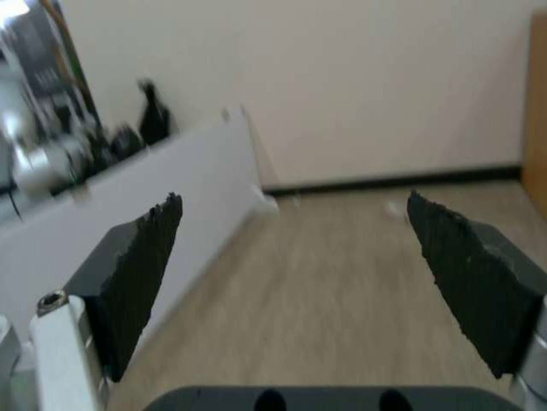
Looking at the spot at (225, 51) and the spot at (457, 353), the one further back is the spot at (225, 51).
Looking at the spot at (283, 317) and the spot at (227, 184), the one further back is the spot at (227, 184).
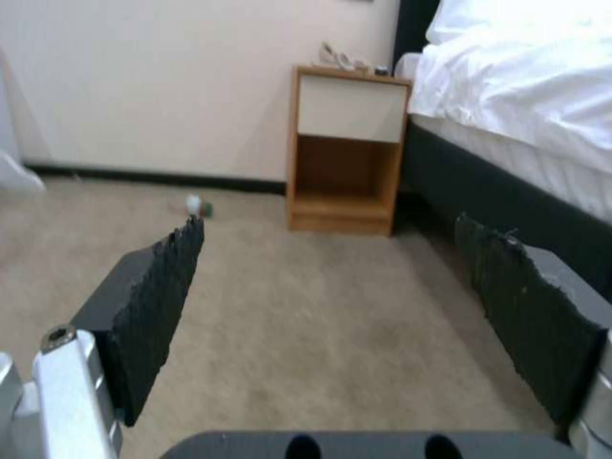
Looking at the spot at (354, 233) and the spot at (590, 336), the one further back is the spot at (354, 233).
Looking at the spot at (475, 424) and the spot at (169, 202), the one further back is the spot at (169, 202).
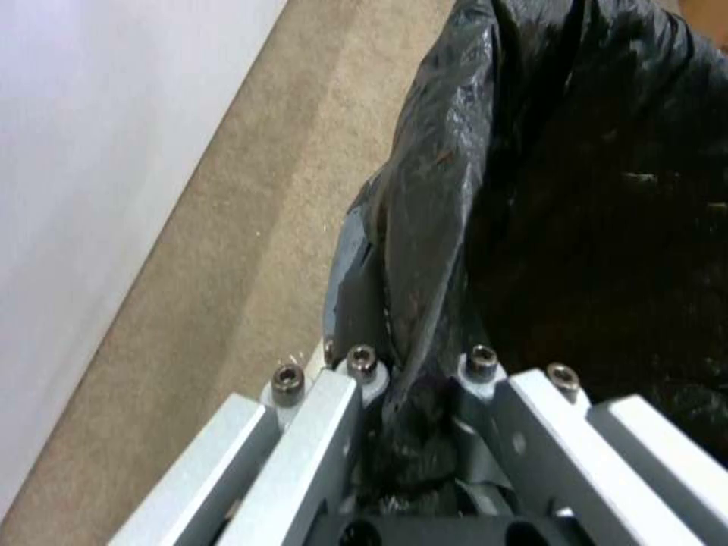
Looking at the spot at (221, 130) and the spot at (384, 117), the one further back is the spot at (384, 117).
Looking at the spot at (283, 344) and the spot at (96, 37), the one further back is the spot at (283, 344).
